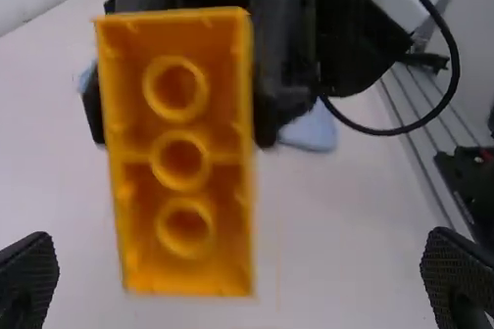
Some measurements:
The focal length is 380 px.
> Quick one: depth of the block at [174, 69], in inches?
Approximately 3.1 in.
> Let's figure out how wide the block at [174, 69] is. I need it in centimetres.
Roughly 2.8 cm.
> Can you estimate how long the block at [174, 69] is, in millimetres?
I make the block at [174, 69] about 57 mm.
